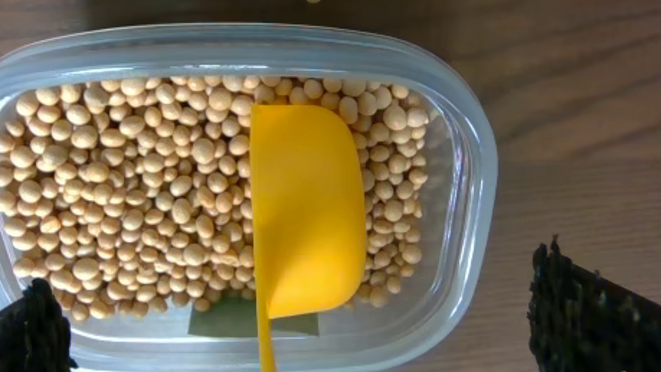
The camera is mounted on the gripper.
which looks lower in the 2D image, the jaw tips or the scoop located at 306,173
the jaw tips
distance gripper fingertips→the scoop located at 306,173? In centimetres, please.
4.5 centimetres
